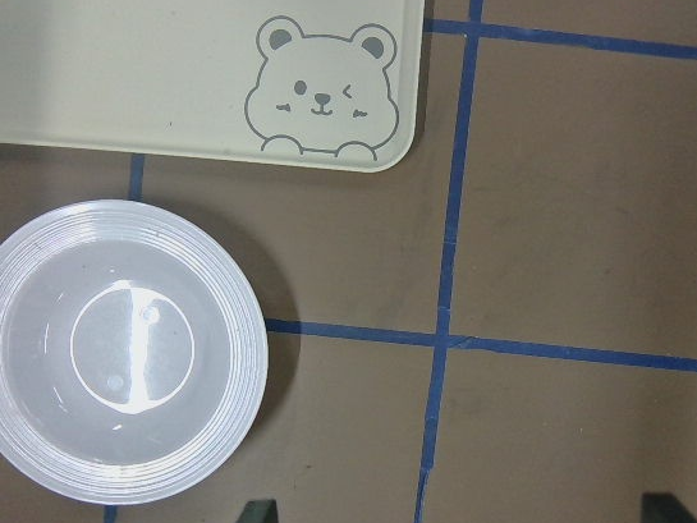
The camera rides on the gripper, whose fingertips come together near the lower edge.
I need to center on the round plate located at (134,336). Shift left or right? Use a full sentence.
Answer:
With the gripper as reference, the round plate located at (134,336) sits to the left.
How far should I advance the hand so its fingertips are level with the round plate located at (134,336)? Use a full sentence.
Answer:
To be level with the round plate located at (134,336), the gripper must still advance 297 mm.
